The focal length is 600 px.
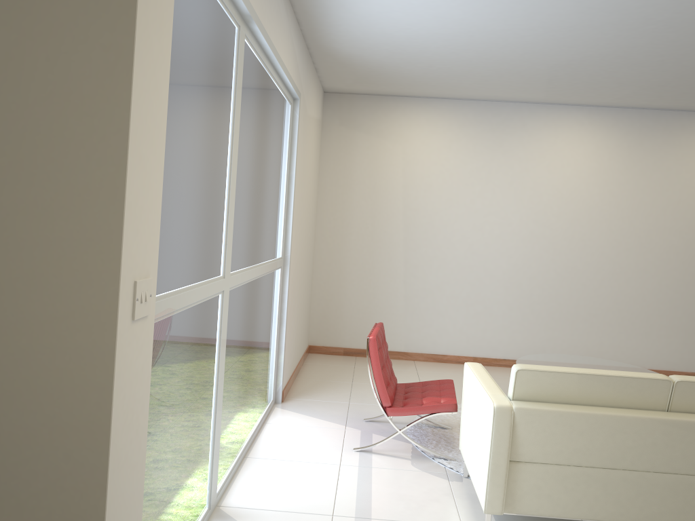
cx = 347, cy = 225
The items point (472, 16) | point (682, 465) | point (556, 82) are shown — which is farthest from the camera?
point (556, 82)

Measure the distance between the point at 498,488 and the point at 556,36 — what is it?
3481 mm

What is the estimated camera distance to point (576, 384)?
301cm

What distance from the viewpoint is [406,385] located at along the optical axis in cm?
481

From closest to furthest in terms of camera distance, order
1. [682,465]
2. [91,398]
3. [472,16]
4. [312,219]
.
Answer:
[91,398], [682,465], [472,16], [312,219]

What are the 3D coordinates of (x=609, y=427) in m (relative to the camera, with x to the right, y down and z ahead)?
(1.29, 1.00, 2.95)

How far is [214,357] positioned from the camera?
122 inches

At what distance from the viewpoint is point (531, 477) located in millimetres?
3029

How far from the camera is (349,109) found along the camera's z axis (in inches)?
288

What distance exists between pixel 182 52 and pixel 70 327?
1.23 meters

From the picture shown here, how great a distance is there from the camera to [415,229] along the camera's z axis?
7.27 m

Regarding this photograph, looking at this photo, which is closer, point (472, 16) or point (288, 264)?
point (472, 16)

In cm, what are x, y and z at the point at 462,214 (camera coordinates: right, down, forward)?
(139, -13, 725)

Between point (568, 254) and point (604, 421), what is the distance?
4499 millimetres

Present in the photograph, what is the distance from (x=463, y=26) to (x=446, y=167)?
2698 mm

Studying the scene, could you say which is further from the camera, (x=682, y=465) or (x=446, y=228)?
(x=446, y=228)

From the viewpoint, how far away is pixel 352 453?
4173 mm

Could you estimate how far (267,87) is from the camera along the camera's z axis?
4.08 meters

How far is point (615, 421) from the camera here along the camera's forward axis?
9.66 ft

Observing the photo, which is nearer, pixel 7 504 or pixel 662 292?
pixel 7 504

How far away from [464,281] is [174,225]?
5.36 metres

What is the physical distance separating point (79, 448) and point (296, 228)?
409 centimetres

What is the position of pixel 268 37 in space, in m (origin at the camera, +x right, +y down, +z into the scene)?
(-0.48, -1.14, 3.66)
